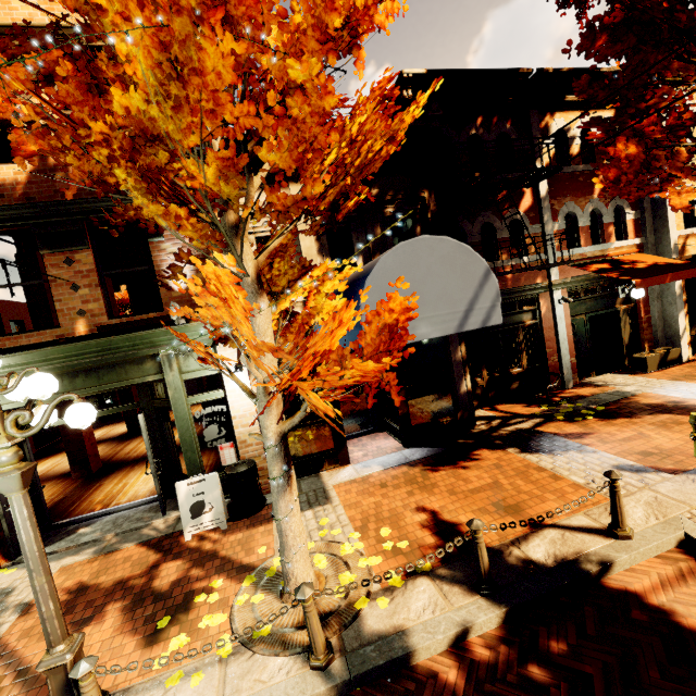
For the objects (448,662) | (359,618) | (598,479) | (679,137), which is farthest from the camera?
(679,137)

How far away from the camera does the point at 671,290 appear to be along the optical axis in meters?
11.4

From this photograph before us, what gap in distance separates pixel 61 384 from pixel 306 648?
635 cm

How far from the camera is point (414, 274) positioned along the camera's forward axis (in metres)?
4.30

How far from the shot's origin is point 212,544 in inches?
238

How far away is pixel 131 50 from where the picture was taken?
2.63 metres

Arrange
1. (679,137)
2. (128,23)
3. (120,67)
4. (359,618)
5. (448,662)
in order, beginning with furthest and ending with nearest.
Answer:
(679,137) → (359,618) → (448,662) → (120,67) → (128,23)

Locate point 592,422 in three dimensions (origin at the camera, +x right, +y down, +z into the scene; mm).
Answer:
(5706, 1741, 8133)

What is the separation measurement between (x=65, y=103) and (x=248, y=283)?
2.35 metres

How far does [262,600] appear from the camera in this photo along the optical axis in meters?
4.51

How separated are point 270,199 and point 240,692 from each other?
4.85m

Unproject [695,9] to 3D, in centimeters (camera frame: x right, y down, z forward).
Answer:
(613, -598, 614)

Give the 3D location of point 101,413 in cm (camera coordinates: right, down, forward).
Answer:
(-536, 143, 758)

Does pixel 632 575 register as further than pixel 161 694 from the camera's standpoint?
Yes

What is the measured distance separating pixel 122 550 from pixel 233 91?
7.50m

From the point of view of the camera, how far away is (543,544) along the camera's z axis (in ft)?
15.1

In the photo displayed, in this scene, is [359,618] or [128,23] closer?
[128,23]

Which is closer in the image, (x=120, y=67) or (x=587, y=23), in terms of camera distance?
(x=120, y=67)

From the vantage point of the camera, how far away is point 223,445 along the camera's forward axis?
24.6ft

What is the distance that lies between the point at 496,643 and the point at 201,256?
7.49m

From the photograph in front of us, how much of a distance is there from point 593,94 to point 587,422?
7224mm

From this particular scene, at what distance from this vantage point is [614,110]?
11148 millimetres

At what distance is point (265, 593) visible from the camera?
4633 mm
